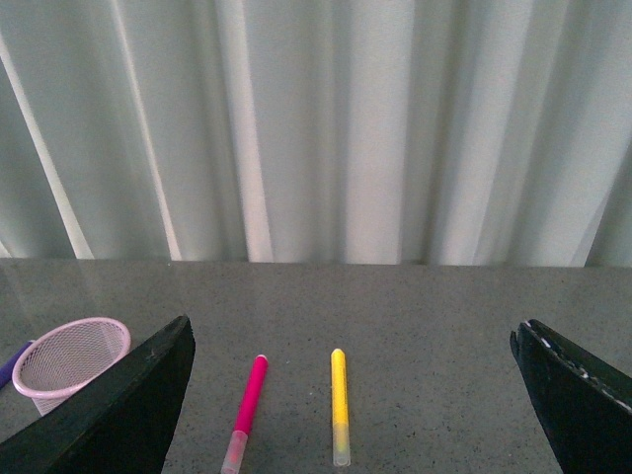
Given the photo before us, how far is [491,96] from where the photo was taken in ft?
1.665

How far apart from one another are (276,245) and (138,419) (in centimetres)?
56.9

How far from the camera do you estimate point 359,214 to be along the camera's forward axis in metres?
0.619

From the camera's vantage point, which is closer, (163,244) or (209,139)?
(209,139)

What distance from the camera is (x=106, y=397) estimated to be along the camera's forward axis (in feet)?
0.228

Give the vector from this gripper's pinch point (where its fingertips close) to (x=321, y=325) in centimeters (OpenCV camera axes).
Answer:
(-0.1, 8.7, 41.6)

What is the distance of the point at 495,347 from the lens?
477 millimetres

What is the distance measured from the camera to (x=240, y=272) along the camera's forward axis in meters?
0.627

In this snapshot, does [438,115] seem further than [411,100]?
Yes

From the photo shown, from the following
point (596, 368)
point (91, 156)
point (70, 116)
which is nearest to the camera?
point (596, 368)

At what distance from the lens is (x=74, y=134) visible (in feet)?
1.854

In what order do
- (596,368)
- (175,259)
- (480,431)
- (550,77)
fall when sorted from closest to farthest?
(596,368), (480,431), (550,77), (175,259)

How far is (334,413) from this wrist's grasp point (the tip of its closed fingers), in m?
0.325

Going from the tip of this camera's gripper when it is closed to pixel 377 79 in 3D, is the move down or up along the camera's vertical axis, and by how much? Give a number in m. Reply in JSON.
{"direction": "up", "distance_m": 0.231}

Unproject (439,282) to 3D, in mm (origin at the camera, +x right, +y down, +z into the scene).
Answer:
(187, 62, 594)

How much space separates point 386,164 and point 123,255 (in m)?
0.484

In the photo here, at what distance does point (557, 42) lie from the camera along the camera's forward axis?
0.490 metres

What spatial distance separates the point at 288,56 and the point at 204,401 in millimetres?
425

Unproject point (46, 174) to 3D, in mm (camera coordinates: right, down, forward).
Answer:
(-395, -99, 571)

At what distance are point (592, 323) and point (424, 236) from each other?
0.265 metres

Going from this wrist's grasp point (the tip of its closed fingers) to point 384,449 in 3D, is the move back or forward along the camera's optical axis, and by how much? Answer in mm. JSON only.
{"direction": "forward", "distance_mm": 263}

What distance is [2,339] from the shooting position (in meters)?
0.504

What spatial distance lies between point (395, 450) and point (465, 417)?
0.274 ft

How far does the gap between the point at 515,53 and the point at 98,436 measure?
0.564 m

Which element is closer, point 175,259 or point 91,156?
point 91,156

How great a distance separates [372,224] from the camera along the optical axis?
0.621m

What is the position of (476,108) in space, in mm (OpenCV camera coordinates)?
(214, -179, 522)
